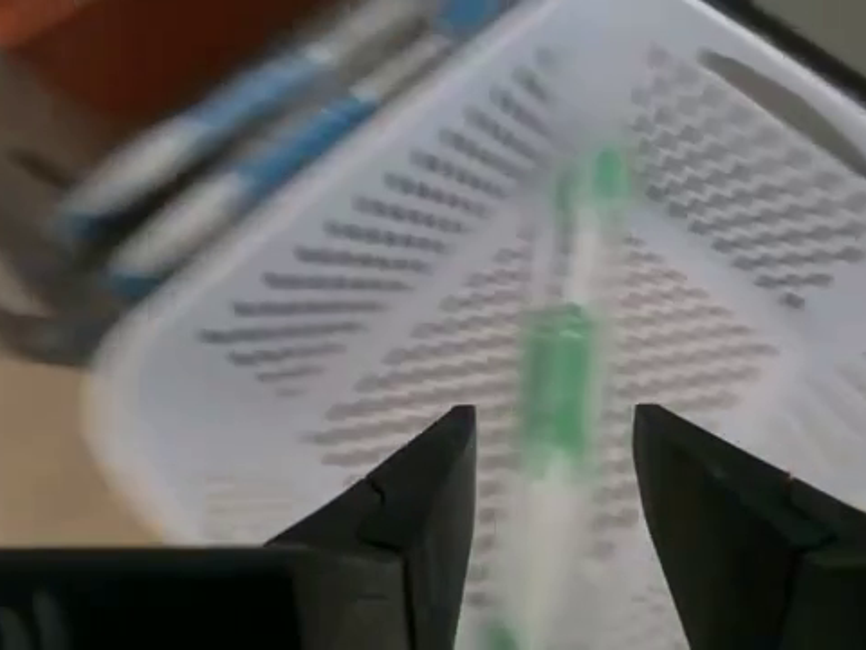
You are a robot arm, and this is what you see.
Prompt: Measuring in pixels up from the bottom edge of the photo, is the plastic-wrapped green toothbrush @ (560, 399) at a lesser height than the blue handle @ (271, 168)?
Response: yes

Prompt: After rotating this photo by 360 degrees, is the blue handle to the left or right of the plastic-wrapped green toothbrush @ (560, 399)?
Response: left

Prompt: Would a hand coming straight in from the right edge of the frame pass the blue toothbrush @ (159, 154)'s horizontal position before reaching the plastic-wrapped green toothbrush @ (560, 399)'s?
Response: no

Prompt: If the white basket @ (825, 280) is the target, which direction of camera turn would correct the aim, left or right?
Response: right

Prompt: Want the blue handle closer to the image centre? Push it from which side, right or left?
Response: left

Prompt: Rejecting the object shown higher in the frame, which of the plastic-wrapped green toothbrush @ (560, 399) or the blue handle would be chosen?
Response: the plastic-wrapped green toothbrush

